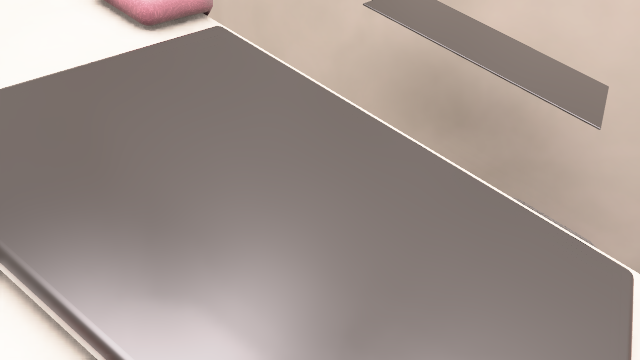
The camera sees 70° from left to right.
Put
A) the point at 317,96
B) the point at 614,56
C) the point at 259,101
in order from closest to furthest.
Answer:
the point at 259,101 < the point at 317,96 < the point at 614,56

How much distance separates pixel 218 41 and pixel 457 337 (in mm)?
472

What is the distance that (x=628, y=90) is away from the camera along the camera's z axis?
1.067 m

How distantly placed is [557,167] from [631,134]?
187 mm

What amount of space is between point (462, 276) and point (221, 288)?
0.727 ft

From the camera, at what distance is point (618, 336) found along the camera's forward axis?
423 mm

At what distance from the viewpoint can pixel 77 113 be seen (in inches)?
17.15

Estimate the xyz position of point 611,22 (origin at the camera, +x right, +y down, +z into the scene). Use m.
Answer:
(0.657, -0.355, 1.025)

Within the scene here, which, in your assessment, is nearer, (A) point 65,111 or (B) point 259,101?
(A) point 65,111

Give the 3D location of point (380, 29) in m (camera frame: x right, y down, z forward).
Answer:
(0.175, -0.436, 1.319)

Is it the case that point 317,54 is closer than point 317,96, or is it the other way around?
point 317,96

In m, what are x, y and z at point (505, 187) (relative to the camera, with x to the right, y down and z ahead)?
(0.545, 0.022, 1.336)

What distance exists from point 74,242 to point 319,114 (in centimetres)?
31.1

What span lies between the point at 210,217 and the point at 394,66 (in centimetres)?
107.5

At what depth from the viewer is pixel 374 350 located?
34.0 centimetres

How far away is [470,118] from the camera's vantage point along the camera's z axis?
1.298 m

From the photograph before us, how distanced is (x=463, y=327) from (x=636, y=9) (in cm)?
97.2

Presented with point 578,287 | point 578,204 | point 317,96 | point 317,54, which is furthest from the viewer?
point 317,54

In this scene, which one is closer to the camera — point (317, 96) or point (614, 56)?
point (317, 96)

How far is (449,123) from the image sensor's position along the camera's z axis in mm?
1338

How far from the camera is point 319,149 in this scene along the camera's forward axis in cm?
50.3

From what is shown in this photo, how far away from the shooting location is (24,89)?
0.439 metres

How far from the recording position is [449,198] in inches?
19.88
